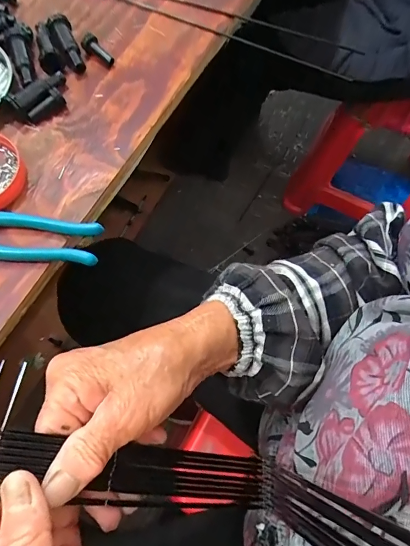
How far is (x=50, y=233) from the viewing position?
1.051 feet

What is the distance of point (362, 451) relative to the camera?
0.185 meters

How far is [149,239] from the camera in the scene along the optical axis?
4.186ft

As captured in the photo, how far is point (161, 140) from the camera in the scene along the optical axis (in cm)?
122.6

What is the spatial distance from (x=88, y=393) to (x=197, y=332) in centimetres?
7.3

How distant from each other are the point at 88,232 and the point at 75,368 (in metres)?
0.138

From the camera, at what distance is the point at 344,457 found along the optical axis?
0.641 feet

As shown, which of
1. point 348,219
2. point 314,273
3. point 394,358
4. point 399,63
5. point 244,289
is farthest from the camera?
point 348,219

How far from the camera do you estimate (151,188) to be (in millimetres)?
1269

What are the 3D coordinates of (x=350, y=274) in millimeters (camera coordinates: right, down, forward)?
(113, 1, 290)

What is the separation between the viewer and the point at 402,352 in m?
0.214

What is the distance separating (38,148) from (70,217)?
0.279 feet

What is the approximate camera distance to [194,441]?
51.7 centimetres

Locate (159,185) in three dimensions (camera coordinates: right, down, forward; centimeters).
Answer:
(-15.6, -29.9, 127.9)

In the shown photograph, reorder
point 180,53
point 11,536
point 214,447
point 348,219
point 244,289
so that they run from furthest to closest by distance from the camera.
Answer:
point 348,219 → point 214,447 → point 180,53 → point 244,289 → point 11,536

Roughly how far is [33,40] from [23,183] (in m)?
0.186

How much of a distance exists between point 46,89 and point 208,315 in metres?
0.290

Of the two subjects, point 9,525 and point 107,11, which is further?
point 107,11

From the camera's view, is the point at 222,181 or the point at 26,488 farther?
the point at 222,181

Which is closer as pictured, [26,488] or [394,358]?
[26,488]

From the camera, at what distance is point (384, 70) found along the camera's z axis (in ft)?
2.252

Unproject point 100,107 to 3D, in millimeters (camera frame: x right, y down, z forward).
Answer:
(-107, -169, 382)

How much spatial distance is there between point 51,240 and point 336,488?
0.275 metres
